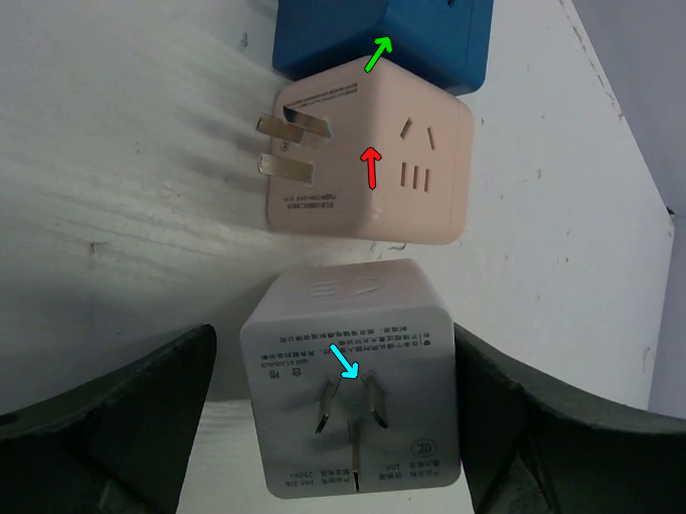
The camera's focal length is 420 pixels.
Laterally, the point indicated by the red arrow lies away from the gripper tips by 0.6 inches to the right.
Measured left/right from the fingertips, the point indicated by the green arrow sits 0.8 inches to the right.
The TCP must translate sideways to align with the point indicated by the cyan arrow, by 0.4 inches to the right.
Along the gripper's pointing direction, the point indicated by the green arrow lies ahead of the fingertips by 2.2 inches.
